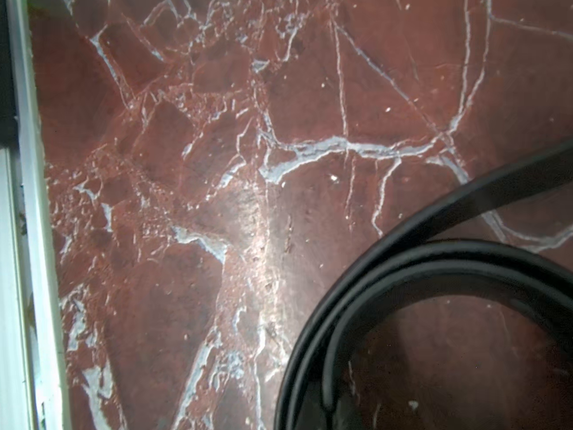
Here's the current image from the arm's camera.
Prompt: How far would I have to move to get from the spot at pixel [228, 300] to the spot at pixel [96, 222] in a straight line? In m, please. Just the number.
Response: 0.084

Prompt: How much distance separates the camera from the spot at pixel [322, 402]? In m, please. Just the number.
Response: 0.080

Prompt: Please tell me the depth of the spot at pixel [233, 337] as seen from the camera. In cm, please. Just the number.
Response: 13.5

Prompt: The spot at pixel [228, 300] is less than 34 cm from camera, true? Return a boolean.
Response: true

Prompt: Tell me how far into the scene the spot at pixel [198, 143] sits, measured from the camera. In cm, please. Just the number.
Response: 15.5

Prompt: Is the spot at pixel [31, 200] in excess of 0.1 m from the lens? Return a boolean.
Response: true

